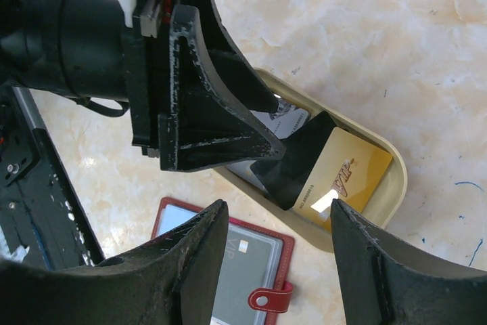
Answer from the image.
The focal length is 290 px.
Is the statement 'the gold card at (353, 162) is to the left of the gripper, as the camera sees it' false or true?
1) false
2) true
1

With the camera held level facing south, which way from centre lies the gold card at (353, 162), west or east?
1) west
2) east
1

